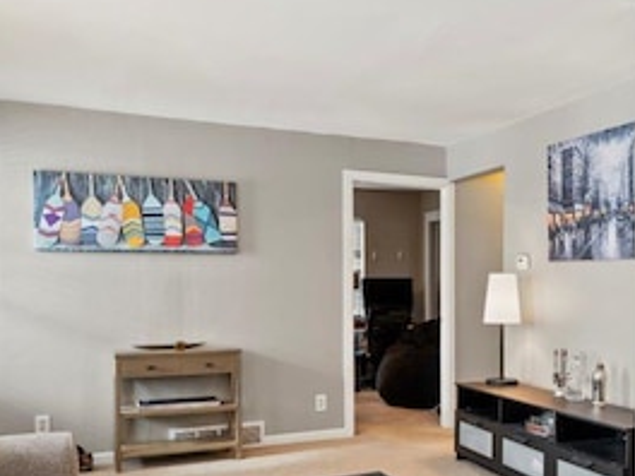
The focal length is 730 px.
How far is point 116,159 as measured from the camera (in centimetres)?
535

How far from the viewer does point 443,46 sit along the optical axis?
12.2 ft

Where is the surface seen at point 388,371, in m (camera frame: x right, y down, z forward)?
(0.73, 1.33, 7.12)

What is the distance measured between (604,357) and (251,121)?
3.02 m

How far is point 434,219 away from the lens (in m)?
8.66

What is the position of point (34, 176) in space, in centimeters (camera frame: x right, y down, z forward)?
(-179, -38, 517)

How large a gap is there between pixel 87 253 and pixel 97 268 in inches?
4.5

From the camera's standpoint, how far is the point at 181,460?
5.18 m

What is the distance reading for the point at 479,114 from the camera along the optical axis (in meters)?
5.04

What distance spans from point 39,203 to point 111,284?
27.1 inches

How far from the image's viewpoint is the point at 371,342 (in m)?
8.37

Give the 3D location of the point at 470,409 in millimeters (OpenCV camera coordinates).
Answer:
(1081, 1208, 4930)

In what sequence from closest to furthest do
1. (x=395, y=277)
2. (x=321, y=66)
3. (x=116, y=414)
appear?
(x=321, y=66)
(x=116, y=414)
(x=395, y=277)

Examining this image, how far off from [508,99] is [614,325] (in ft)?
5.26

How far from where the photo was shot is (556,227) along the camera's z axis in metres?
4.65

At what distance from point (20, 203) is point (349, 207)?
2.28m

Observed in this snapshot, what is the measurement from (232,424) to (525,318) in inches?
86.7

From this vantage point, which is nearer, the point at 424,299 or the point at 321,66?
the point at 321,66

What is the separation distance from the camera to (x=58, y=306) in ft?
17.0

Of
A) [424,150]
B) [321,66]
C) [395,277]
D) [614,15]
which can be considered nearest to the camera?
[614,15]

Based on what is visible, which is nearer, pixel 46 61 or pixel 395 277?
pixel 46 61

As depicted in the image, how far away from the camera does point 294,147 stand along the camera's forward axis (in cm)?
575

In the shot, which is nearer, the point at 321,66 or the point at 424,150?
the point at 321,66
